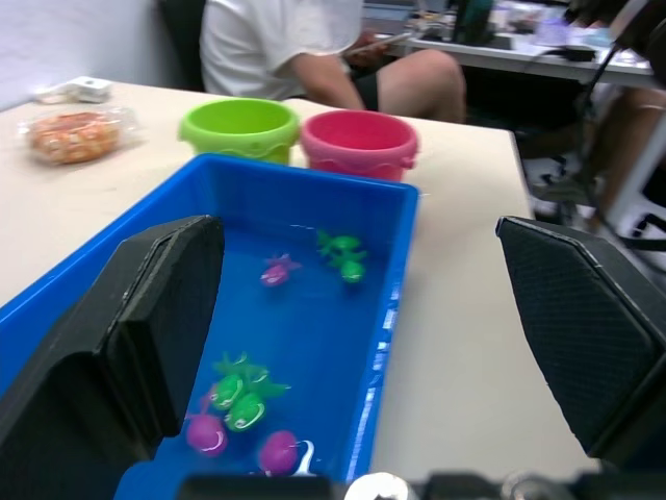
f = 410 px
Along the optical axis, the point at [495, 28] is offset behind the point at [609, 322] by 112.2 cm.
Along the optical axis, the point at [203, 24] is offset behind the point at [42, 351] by 84.2 cm.
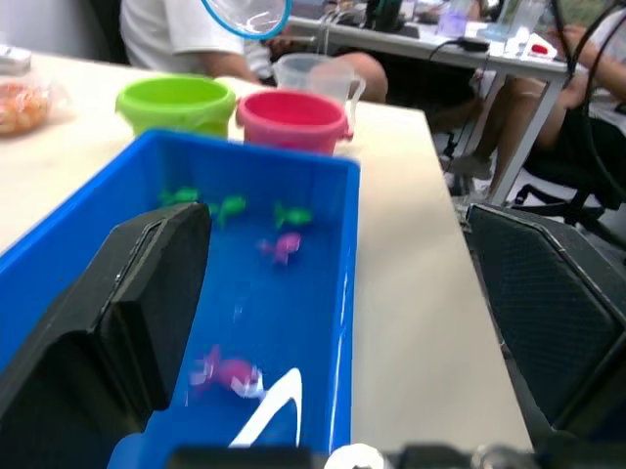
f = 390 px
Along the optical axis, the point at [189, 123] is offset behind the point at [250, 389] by 15.7 cm.
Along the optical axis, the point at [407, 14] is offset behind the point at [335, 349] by 111.9 cm.
